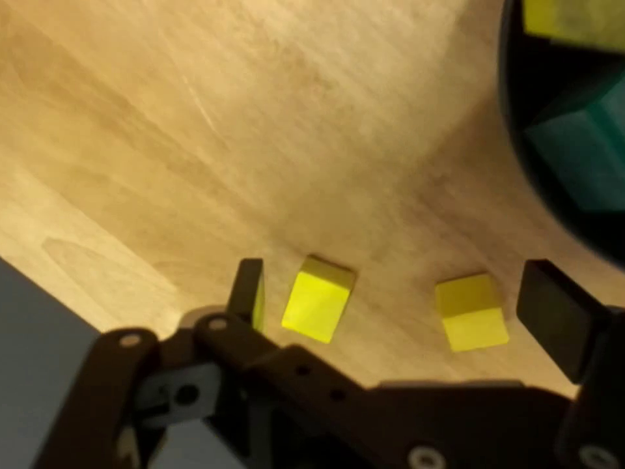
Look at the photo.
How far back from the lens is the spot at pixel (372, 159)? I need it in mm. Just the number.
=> 228
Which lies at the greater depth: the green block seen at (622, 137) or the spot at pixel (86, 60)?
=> spot at pixel (86, 60)
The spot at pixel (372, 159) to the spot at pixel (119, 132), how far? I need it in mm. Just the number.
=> 134
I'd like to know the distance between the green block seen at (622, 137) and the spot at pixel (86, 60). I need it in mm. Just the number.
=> 235
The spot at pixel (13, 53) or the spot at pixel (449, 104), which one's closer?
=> spot at pixel (449, 104)
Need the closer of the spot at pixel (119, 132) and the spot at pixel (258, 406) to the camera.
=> spot at pixel (258, 406)
